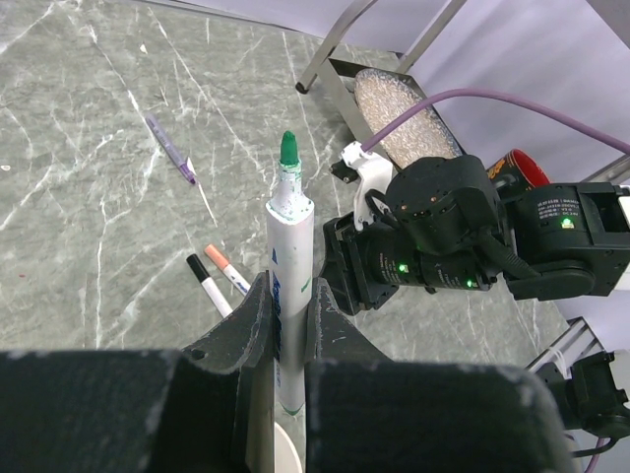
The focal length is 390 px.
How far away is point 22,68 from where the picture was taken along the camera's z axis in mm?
415

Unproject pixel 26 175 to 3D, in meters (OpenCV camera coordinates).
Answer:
(-0.275, -0.060, 0.365)

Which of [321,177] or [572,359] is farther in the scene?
[572,359]

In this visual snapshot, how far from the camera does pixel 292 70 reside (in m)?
0.667

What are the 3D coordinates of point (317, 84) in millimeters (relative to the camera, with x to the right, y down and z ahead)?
(7, -275, 683)

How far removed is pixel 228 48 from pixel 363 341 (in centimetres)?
63.1

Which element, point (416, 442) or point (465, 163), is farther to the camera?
point (465, 163)

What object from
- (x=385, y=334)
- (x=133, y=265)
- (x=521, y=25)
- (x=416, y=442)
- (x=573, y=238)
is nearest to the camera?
(x=416, y=442)

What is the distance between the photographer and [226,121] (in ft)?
1.737

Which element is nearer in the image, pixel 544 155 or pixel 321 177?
pixel 321 177

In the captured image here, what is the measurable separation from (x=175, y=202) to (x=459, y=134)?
68.5 cm

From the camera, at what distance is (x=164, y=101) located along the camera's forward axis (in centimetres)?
49.3

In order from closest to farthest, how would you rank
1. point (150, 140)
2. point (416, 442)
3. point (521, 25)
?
1. point (416, 442)
2. point (150, 140)
3. point (521, 25)

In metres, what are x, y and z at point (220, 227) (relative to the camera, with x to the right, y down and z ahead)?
(-0.107, -0.014, 0.446)

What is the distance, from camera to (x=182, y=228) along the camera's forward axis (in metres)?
0.421

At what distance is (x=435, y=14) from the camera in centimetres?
86.7

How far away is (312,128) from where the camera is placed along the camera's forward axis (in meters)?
0.617

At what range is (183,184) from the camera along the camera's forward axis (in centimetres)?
44.7

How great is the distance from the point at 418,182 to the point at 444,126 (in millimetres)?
548

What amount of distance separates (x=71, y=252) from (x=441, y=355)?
45.7 cm

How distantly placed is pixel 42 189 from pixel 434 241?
0.363 meters

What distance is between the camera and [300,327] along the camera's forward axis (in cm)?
11.7

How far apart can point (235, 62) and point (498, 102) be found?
0.542 meters
